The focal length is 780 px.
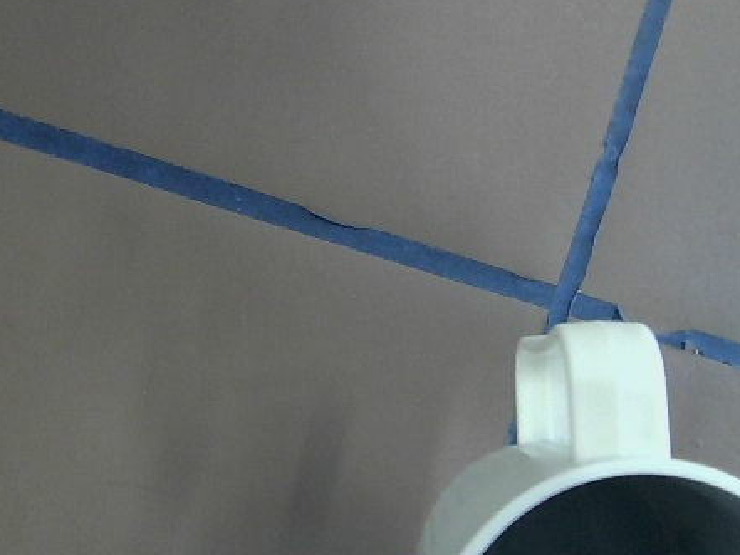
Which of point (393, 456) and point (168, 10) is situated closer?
point (168, 10)

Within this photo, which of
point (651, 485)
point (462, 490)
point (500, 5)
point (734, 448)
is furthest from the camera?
point (734, 448)

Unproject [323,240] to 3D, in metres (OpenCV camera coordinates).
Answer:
(-0.018, -0.014, 0.295)

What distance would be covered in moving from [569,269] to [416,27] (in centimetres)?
11.1

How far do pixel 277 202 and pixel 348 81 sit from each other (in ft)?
0.169

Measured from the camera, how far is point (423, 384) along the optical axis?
308 mm

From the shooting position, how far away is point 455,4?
11.60 inches

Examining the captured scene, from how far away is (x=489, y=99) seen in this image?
0.301m

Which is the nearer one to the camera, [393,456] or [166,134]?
[166,134]

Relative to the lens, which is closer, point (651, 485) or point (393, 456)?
point (651, 485)

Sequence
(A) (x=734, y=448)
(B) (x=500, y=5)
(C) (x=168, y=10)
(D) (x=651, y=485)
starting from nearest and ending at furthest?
(D) (x=651, y=485) < (C) (x=168, y=10) < (B) (x=500, y=5) < (A) (x=734, y=448)

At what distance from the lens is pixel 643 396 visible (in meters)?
0.150

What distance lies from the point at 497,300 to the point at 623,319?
0.180 ft

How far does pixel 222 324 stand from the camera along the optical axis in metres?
0.292

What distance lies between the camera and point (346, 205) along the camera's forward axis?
0.968 feet

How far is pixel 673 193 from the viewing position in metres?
0.319

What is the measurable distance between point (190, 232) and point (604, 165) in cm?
16.4

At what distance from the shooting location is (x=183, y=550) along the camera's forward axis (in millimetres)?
298

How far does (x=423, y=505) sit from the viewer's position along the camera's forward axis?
31.4 centimetres

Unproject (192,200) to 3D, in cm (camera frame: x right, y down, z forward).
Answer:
(-6.5, -2.8, 28.5)

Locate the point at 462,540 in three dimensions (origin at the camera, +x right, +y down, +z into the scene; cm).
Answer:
(2.0, 5.7, 16.7)

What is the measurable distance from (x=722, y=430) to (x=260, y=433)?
0.198 metres

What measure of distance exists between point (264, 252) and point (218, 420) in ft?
0.217
